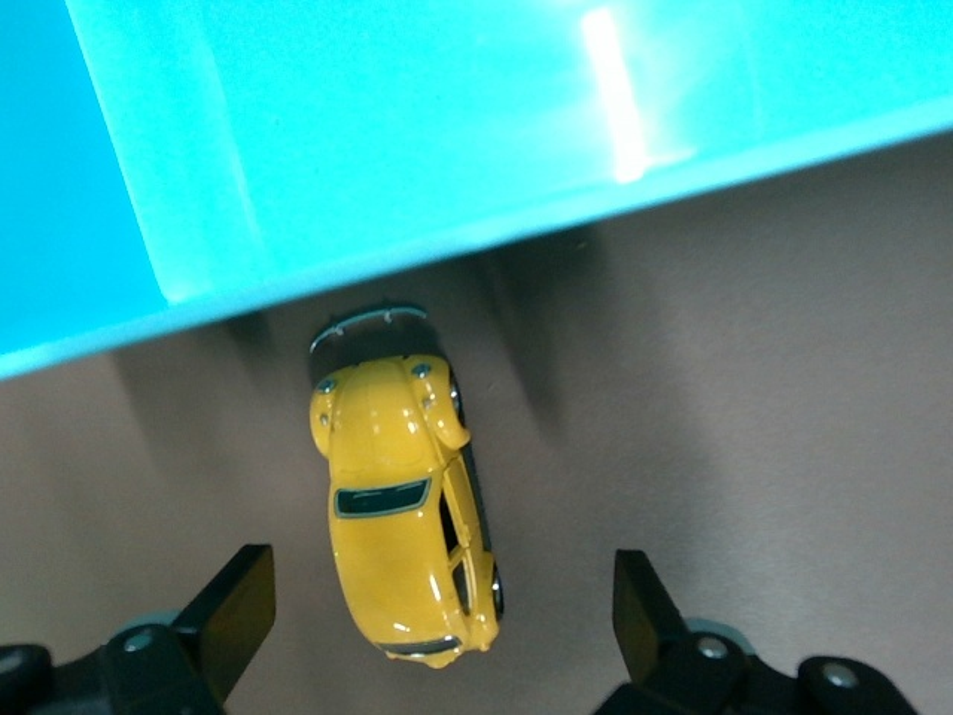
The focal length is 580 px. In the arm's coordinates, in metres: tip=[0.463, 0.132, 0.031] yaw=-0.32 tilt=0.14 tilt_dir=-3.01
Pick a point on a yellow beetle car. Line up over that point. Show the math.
Yellow beetle car: at (419, 574)
Spot straight below the gripper: (450, 565)
Offset right in the image ≈ -0.009 m
Offset up in the image ≈ -0.002 m
Image right, in the arm's axes = (cos(yaw), sin(yaw)) = (cos(-0.32), sin(-0.32)) = (0.949, -0.315)
Image up, in the arm's axes = (-sin(yaw), cos(yaw)) = (0.315, 0.949)
Move = offset right × image right + offset up × image up = -0.009 × (0.949, -0.315) + (-0.002) × (0.315, 0.949) = (-0.009, 0.001) m
Target = tip + move = (0.463, 0.132) + (-0.009, 0.001) = (0.454, 0.133) m
Length of the move = √((-0.009)² + 0.001²) = 0.009 m
Already lined up (within 0.02 m)? 0.009 < 0.02, so yes
